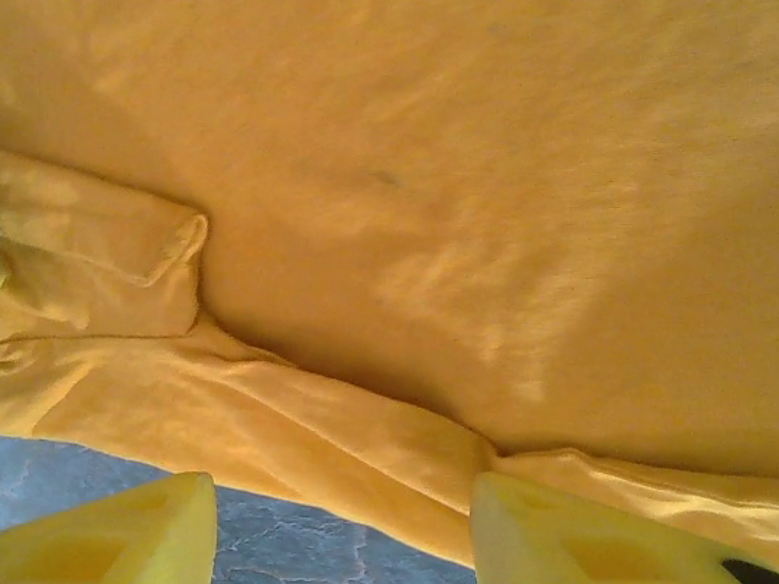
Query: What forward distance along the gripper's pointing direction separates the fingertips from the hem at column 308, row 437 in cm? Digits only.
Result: 10.7
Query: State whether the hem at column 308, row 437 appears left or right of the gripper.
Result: left
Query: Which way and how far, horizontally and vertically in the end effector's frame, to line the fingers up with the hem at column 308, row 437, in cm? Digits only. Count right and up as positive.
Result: -1.4, -7.9
